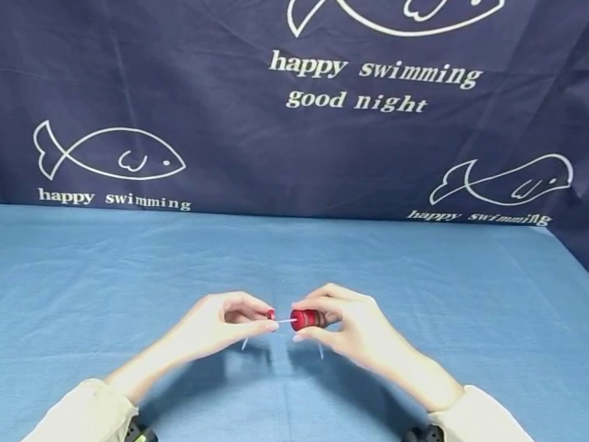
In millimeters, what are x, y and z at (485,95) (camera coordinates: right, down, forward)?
(242, -176, 579)

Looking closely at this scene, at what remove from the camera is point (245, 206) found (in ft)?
2.35

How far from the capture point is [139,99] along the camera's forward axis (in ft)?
1.93

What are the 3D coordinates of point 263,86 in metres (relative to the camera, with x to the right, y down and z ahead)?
(-0.040, -0.192, 0.558)

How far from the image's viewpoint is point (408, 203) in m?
0.74

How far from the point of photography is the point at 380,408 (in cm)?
47.0

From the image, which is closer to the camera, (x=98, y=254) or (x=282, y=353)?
(x=282, y=353)

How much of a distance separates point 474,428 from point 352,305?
148 millimetres

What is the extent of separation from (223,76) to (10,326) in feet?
1.45

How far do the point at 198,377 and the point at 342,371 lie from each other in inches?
6.68

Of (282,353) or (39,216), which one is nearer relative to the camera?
(282,353)

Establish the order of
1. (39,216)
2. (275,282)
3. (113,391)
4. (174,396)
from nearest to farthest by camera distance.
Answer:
(113,391) < (174,396) < (275,282) < (39,216)

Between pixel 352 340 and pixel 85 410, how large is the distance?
25.0cm

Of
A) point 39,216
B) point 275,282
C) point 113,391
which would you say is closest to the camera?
point 113,391

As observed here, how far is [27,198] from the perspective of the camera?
2.293ft

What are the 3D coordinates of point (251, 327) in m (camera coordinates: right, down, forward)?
(-0.045, 0.123, 0.433)

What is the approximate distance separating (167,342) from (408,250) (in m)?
0.46

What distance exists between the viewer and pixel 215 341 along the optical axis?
41.0 centimetres

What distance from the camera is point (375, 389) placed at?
48.9cm

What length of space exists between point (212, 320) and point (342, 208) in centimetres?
38.1

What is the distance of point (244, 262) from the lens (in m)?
0.64

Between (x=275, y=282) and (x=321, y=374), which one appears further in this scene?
(x=275, y=282)

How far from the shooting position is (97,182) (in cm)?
68.7
